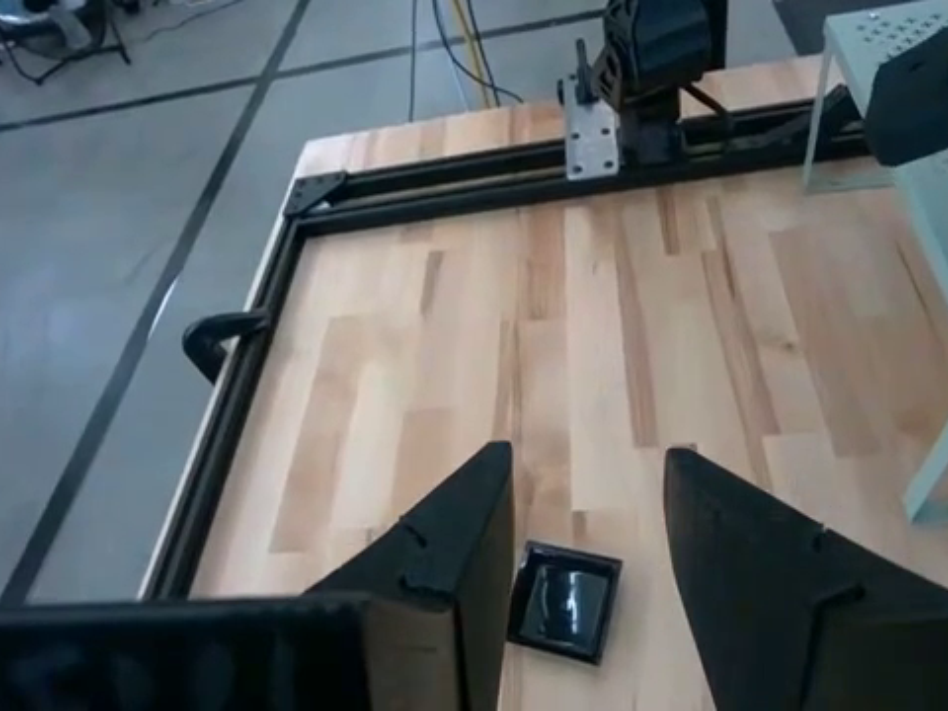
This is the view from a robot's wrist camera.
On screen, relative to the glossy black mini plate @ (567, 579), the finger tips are higher.
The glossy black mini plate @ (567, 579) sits 31 cm from the gripper's fingertips.
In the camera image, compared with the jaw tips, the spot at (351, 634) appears lower.
